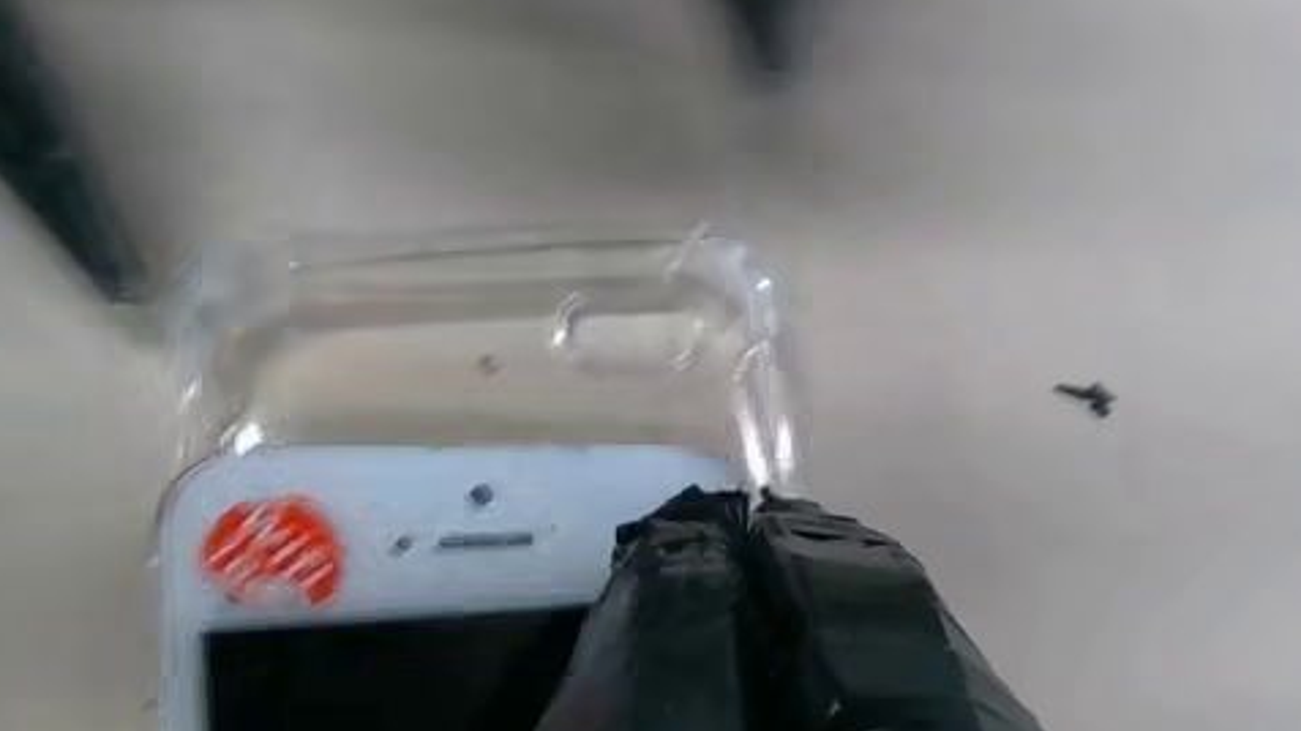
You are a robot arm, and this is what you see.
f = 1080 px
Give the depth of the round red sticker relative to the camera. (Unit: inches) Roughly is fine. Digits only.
3

